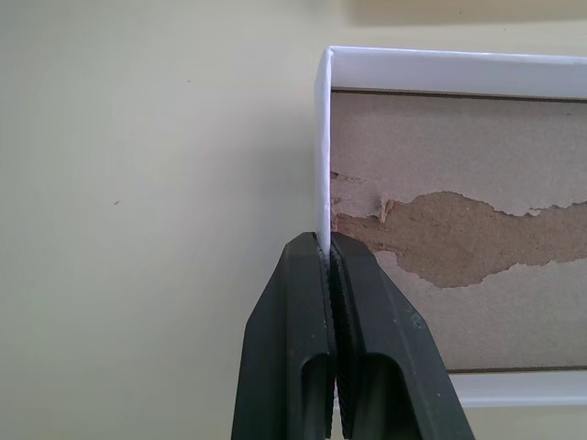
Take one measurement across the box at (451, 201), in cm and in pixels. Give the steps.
Actual size ≈ 9.2 cm
Edges: (451, 52), (451, 370)
Size in the image = 370 - 52 = 318 px
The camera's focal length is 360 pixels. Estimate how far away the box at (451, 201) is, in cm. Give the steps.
Depth = focal length * actual size / size in the image = 360 * 9.2 / 318 = 10.4 cm
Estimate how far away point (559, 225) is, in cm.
11.3
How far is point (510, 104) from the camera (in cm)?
11.5
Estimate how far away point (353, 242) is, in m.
0.085
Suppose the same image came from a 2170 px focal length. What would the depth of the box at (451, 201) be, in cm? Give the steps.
Depth = focal length * actual size / size in the image = 2170 * 9.2 / 318 = 62.8 cm
